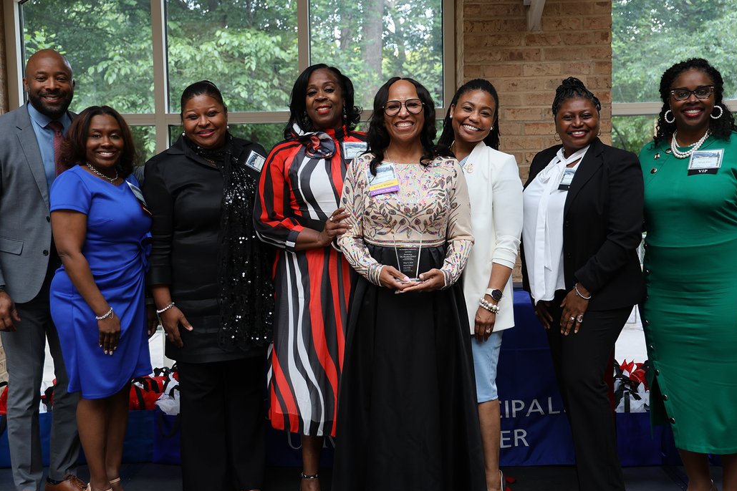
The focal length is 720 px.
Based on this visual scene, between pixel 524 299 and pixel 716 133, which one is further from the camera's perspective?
pixel 524 299

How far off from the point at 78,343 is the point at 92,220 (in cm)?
48

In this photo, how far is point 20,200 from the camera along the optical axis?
9.60ft

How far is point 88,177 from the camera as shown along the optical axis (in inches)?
109

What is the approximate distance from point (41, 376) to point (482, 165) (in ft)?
6.90

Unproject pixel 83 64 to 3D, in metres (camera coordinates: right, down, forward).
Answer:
(-2.09, -1.33, 5.27)

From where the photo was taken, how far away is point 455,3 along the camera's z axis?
202 inches

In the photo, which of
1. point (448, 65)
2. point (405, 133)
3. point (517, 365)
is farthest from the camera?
point (448, 65)

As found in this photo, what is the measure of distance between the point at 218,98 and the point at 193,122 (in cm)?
15

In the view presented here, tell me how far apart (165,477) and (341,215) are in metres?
1.74

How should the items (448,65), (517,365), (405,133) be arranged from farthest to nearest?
(448,65) → (517,365) → (405,133)

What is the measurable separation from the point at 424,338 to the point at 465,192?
0.57 metres

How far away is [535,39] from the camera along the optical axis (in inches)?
175

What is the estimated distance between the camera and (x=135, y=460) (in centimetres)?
367

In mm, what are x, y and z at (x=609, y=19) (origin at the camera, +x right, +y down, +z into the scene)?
(1476, -1382, 4432)

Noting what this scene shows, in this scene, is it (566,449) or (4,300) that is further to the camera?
(566,449)

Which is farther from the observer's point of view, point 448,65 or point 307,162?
point 448,65

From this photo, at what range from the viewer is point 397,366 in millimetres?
2568

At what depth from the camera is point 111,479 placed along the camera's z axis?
3.03 m

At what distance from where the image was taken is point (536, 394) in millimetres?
3497

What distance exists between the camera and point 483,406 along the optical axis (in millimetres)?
2865

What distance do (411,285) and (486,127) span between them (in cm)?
76

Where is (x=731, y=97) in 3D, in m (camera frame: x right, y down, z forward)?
(2.67, -1.09, 5.34)
